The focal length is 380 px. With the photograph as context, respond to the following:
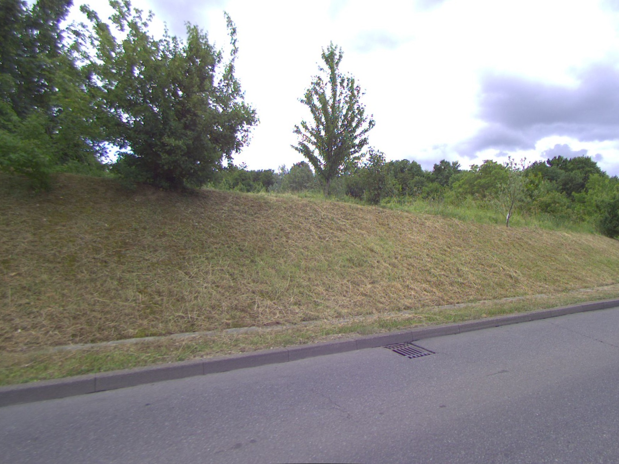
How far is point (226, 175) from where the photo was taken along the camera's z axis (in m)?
11.9

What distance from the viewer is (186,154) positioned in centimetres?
832

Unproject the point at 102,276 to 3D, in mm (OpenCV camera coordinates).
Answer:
(-3193, 664, 5989)

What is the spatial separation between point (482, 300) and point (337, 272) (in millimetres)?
3131

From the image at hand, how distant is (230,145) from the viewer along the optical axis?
32.9 ft

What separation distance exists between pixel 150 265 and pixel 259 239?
2352mm

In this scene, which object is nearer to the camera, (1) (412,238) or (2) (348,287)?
(2) (348,287)

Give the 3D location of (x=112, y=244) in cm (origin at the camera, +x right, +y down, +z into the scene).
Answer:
(-341, 21, 672)

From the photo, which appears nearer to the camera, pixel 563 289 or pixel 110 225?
pixel 110 225

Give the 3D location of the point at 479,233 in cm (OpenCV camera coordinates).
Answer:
(571, 4, 1265)

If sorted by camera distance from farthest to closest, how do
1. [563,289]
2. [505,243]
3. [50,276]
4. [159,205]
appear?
[505,243]
[563,289]
[159,205]
[50,276]

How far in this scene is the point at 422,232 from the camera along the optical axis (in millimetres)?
11154

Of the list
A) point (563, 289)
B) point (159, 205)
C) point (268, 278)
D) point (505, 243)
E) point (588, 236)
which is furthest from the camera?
point (588, 236)

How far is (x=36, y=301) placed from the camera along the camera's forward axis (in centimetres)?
524

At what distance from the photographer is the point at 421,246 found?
10.3 meters

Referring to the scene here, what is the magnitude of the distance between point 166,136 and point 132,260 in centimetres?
284

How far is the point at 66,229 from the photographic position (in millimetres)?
6660

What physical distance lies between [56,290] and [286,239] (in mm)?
4319

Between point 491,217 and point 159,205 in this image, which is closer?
point 159,205

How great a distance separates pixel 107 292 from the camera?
5.74 m

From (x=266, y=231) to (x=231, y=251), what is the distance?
1256 millimetres

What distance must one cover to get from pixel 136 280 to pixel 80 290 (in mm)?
790

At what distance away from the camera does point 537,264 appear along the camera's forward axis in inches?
466
